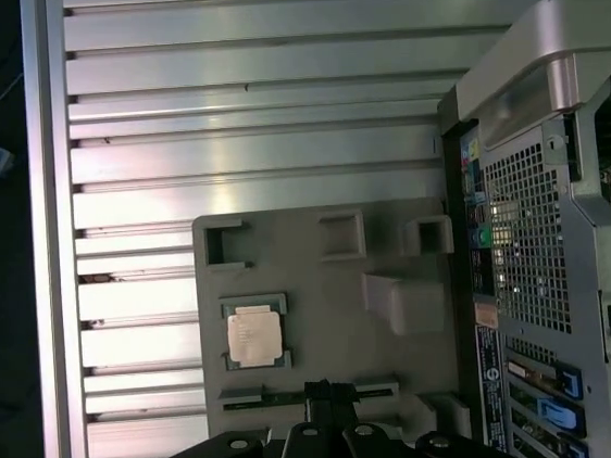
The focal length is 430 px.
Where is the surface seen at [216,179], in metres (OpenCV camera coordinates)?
(-0.077, -0.043, 0.376)

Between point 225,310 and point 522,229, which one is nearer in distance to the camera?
point 522,229

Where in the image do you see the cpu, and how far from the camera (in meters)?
[254, 334], 0.348 meters

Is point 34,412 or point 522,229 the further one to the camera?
point 34,412

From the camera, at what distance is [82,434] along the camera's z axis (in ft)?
1.18

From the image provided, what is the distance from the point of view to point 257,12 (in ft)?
1.26

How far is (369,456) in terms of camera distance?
0.319 feet

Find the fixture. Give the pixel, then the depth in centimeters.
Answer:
(315, 285), 36.6 centimeters

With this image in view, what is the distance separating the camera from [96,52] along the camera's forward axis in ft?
1.25

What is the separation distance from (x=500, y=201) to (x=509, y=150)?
1.47 inches

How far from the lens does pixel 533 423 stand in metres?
0.30

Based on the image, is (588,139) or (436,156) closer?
(588,139)

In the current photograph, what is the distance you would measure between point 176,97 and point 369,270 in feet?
0.74

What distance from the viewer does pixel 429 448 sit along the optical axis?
4.18 inches

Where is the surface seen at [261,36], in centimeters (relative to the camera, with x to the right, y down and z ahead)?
(-3.9, -17.2, 38.4)

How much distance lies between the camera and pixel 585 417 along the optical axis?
0.735 feet

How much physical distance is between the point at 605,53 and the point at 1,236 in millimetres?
1351

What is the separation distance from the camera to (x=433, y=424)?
0.33 m

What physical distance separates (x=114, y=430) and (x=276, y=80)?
1.099 feet
